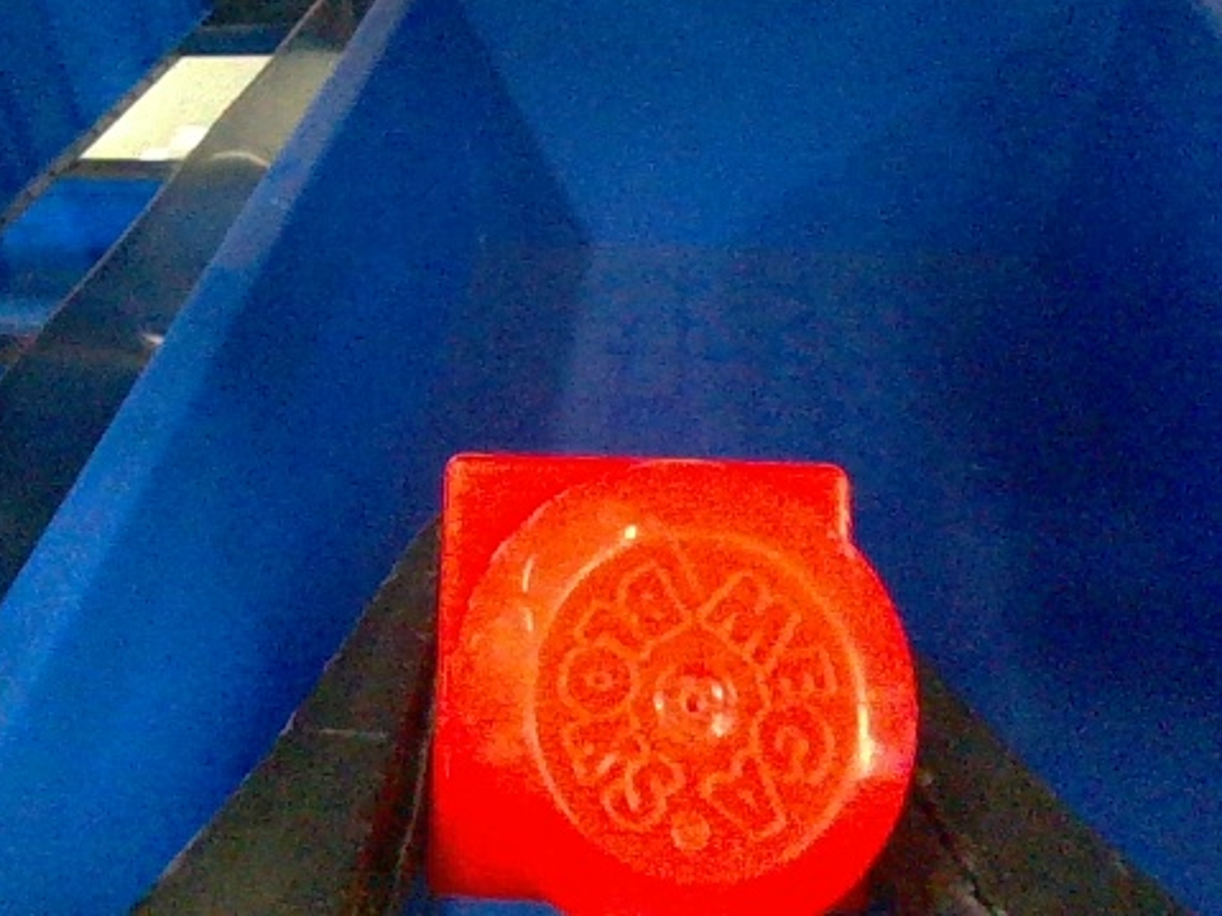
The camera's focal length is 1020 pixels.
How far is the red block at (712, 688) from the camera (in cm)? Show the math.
Actual span ≈ 3.1 cm
Endpoints: (437, 682), (917, 693)
Span in the image = sqrt((917 - 437)^2 + (693 - 682)^2) = 480 px
Depth = focal length * actual span / span in the image = 1020 * 3.1 / 480 = 6.6 cm
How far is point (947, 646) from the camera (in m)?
0.38
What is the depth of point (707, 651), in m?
0.07
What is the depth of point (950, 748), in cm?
7.2
